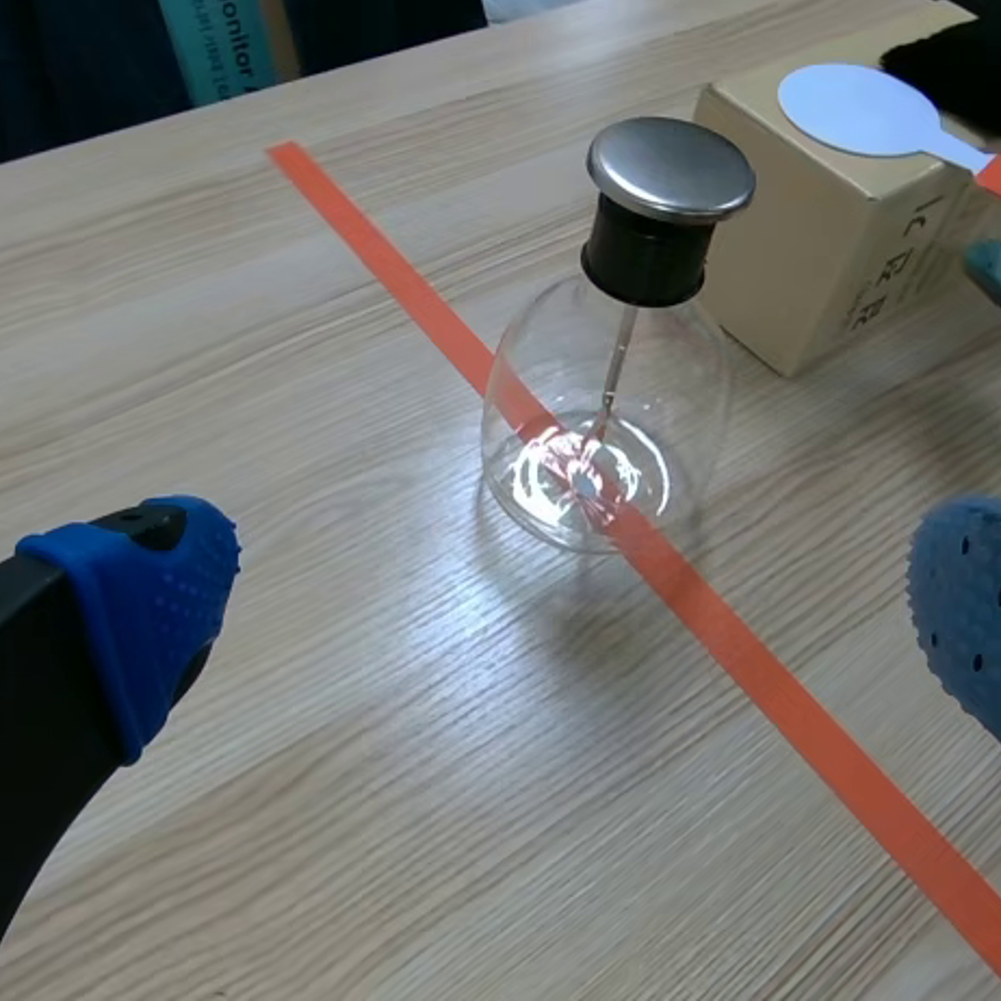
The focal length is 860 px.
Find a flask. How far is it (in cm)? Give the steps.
Position in the image: (609, 393)
Edges: (514, 319), (729, 349)
Apparent size = sqrt((729 - 514)^2 + (349 - 319)^2) = 217 px
True size ≈ 7.8 cm
Depth = focal length * true size / apparent size = 860 * 7.8 / 217 = 30.9 cm
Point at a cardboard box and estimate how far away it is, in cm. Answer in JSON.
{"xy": [843, 241], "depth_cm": 34.8}
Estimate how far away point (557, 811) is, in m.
0.29
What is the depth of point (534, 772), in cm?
29.5
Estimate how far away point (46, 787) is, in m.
0.08
